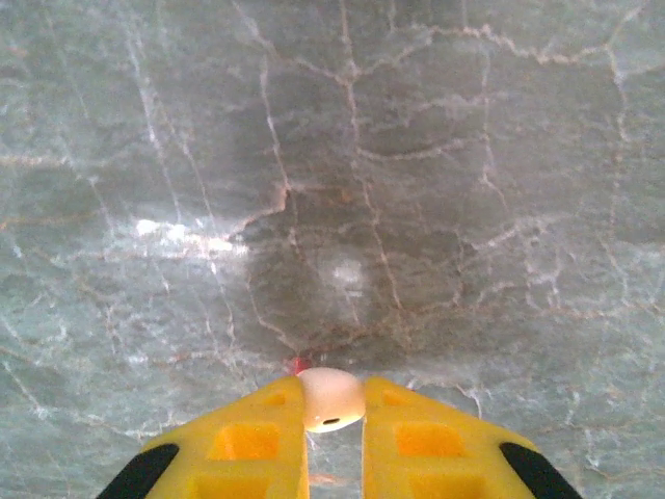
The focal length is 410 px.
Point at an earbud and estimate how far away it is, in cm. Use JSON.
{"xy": [334, 392], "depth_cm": 8.9}
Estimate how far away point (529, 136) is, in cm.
7.0
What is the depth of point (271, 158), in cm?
7.4
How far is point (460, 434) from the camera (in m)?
0.07
